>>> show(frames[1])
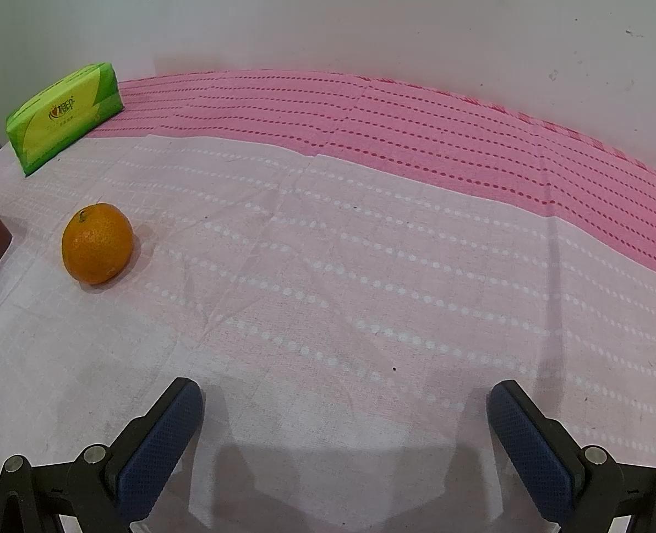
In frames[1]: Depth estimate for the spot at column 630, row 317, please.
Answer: 11.9 cm.
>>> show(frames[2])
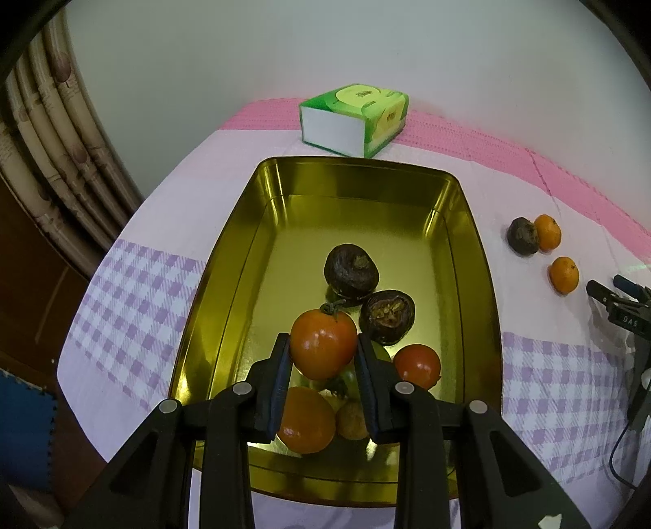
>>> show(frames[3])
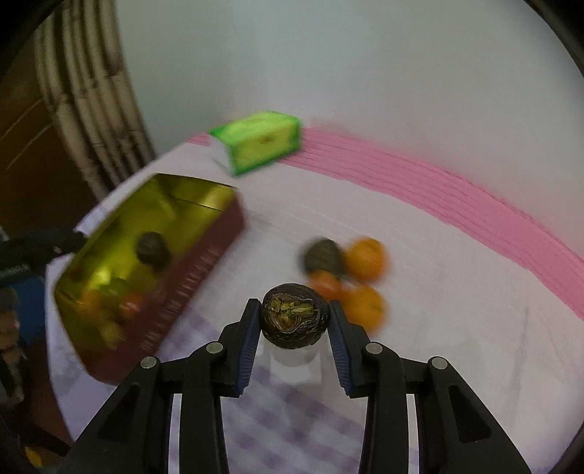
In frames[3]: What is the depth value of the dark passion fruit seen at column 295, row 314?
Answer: 10.4 cm.
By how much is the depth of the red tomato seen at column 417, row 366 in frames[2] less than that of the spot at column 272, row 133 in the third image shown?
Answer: 18.3 cm.
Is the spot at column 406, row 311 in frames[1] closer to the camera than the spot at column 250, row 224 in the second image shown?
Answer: Yes.
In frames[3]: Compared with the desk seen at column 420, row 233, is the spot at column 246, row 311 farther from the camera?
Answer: No.
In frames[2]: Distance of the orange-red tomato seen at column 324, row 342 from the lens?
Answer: 10.4 cm.
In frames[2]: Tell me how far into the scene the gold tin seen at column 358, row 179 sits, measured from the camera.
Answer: 21.1 cm.
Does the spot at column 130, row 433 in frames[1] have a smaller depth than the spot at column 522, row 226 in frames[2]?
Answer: Yes.
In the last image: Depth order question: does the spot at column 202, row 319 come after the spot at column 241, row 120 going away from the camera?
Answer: No.
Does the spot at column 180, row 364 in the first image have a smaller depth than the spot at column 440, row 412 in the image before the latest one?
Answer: No.
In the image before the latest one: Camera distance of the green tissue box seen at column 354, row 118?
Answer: 23.2 cm.
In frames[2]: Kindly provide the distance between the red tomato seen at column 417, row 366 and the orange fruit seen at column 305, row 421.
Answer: 6.8 cm.
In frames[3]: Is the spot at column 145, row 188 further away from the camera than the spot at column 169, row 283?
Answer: Yes.
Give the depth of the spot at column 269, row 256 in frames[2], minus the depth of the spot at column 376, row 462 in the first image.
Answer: 10.8 cm.
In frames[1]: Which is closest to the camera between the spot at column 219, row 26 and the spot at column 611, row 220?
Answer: The spot at column 611, row 220.
